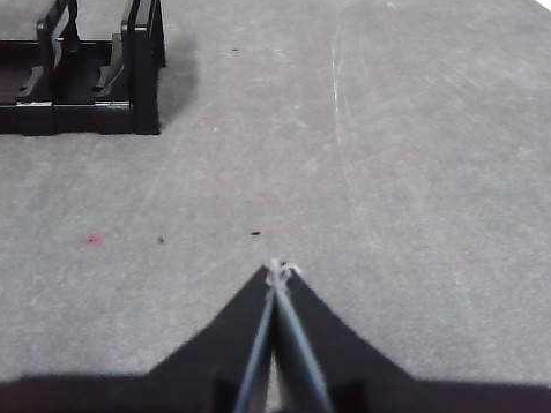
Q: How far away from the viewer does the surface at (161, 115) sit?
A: 38 cm
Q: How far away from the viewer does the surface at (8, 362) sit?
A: 23 cm
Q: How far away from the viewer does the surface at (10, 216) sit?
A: 29 cm
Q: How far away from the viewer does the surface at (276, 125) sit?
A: 38 cm
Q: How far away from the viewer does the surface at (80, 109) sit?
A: 35 cm
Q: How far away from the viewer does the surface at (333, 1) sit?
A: 58 cm
